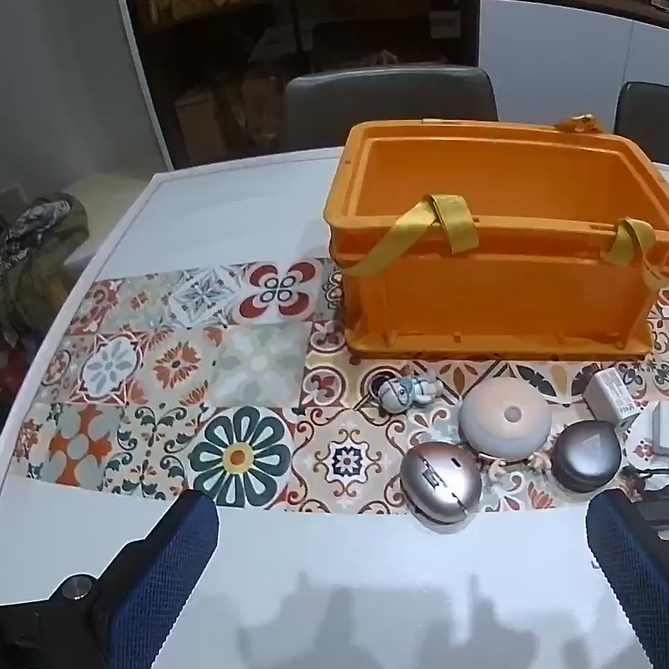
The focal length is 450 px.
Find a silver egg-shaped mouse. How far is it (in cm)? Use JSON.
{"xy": [441, 483], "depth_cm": 30.1}
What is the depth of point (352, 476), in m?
0.336
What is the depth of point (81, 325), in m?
0.454
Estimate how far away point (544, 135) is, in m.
0.393
